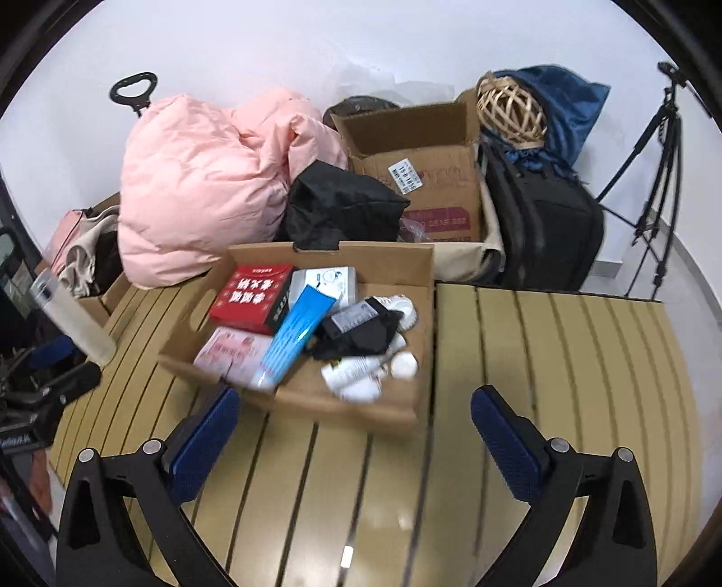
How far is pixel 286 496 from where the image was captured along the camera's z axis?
216 millimetres

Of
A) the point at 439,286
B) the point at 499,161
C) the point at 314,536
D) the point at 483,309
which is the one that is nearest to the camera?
the point at 314,536

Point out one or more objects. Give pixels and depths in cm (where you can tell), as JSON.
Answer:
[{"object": "dark suitcase", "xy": [551, 235], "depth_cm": 43.3}, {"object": "woven rattan ball", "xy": [512, 111], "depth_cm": 44.0}, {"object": "black bag", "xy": [343, 206], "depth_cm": 34.6}, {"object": "tripod", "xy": [659, 183]}, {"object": "larger carton", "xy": [424, 181], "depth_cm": 42.9}, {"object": "pink quilt", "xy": [203, 190], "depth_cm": 33.2}]

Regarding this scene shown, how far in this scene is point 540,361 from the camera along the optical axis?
263 millimetres

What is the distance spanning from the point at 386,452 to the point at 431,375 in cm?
9.4

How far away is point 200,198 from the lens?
0.33m

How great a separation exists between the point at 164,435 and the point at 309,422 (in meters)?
0.21

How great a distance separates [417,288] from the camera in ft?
1.16

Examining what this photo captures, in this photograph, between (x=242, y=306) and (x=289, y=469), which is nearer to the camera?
(x=289, y=469)

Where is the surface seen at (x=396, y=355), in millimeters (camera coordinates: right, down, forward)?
(43, 54, 296)

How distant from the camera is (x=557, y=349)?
0.27 m

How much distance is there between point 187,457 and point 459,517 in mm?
233

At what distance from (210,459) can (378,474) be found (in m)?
0.19

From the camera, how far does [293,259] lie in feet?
1.21

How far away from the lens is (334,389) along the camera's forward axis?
27.4cm

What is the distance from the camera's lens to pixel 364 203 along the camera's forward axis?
0.33m

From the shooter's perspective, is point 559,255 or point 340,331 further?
point 559,255

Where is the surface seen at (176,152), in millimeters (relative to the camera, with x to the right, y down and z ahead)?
(-310, -264, 351)
